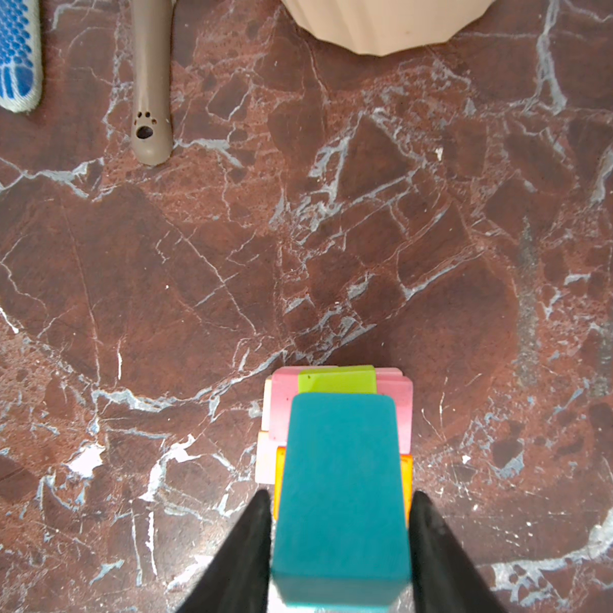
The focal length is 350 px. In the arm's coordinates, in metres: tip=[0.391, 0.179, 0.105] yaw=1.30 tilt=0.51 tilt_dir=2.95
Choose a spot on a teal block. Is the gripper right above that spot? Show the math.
Teal block: at (340, 539)
Going straight down, the gripper lands at: (332, 506)
Gap right in the picture ~ 0.002 m
Gap up in the picture ~ 0.003 m
Picture right, in the arm's axes = (cos(yaw), sin(yaw)) = (cos(1.30), sin(1.30)) = (0.267, 0.964)
Picture up, in the arm's axes = (-sin(yaw), cos(yaw)) = (-0.964, 0.267)
Move = gap right * picture right + gap up * picture up = 0.002 * (0.267, 0.964) + 0.003 * (-0.964, 0.267) = (-0.002, 0.003) m
Goal = tip + move = (0.391, 0.179) + (-0.002, 0.003) = (0.389, 0.182) m
Distance to move = sqrt((-0.002)**2 + 0.003**2) = 0.004 m
Lined up (within 0.02 m)? 0.004 < 0.02, so yes
